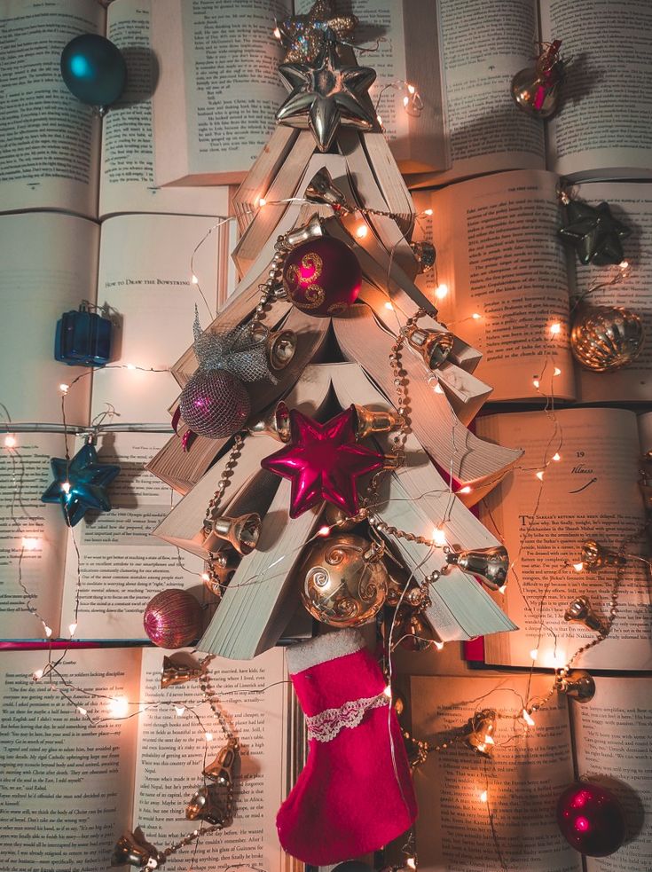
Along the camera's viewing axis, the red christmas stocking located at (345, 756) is 584 millimetres out.
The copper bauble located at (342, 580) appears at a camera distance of 540 millimetres.
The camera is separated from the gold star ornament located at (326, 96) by 626 millimetres.
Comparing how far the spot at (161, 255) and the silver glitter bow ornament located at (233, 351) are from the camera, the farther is the spot at (161, 255).
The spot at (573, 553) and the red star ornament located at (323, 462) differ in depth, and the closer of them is the red star ornament located at (323, 462).
